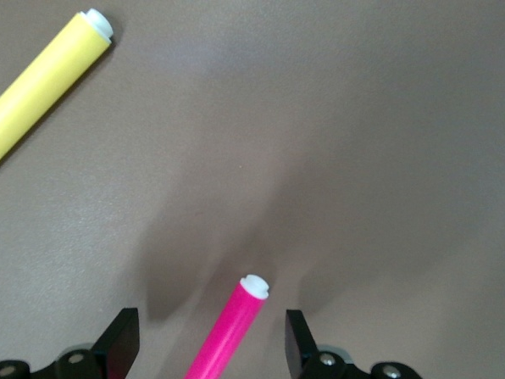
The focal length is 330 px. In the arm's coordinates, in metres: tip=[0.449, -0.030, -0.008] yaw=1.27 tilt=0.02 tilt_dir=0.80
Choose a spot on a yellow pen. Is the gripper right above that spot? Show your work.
Yellow pen: at (83, 40)
Going straight down, the gripper lands at: (215, 324)
Error right in the image: about -0.049 m
Error up in the image: about 0.129 m
Image right, in the arm's axes = (cos(yaw), sin(yaw)) = (cos(1.27), sin(1.27)) = (0.296, 0.955)
Image up, in the arm's axes = (-sin(yaw), cos(yaw)) = (-0.955, 0.296)
Move = error right * image right + error up * image up = -0.049 * (0.296, 0.955) + 0.129 * (-0.955, 0.296) = (-0.138, -0.009) m
Goal = tip + move = (0.449, -0.030) + (-0.138, -0.009) = (0.311, -0.039) m
Length of the move = sqrt((-0.138)^2 + (-0.009)^2) = 0.138 m
Lined up (within 0.02 m)? 0.138 >= 0.02, so no
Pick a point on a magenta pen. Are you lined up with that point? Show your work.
Magenta pen: at (246, 300)
Going straight down, the gripper lands at: (215, 324)
Error right in the image: about 0.016 m
Error up in the image: about 0.016 m
Image right, in the arm's axes = (cos(yaw), sin(yaw)) = (cos(1.27), sin(1.27)) = (0.296, 0.955)
Image up, in the arm's axes = (-sin(yaw), cos(yaw)) = (-0.955, 0.296)
Move = error right * image right + error up * image up = 0.016 * (0.296, 0.955) + 0.016 * (-0.955, 0.296) = (-0.011, 0.020) m
Goal = tip + move = (0.449, -0.030) + (-0.011, 0.020) = (0.438, -0.010) m
Length of the move = sqrt((-0.011)^2 + 0.020^2) = 0.023 m
Lined up (within 0.02 m)? 0.023 >= 0.02, so no
